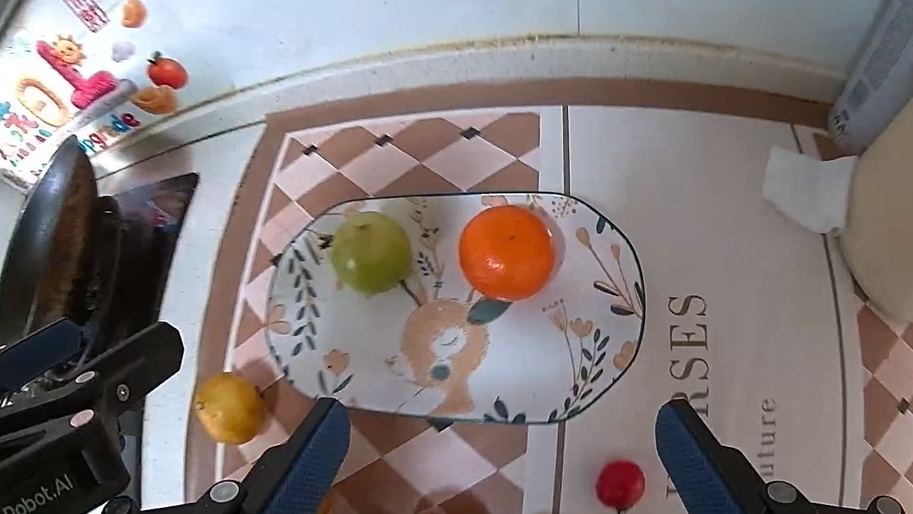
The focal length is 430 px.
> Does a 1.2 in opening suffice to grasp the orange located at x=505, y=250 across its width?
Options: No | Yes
No
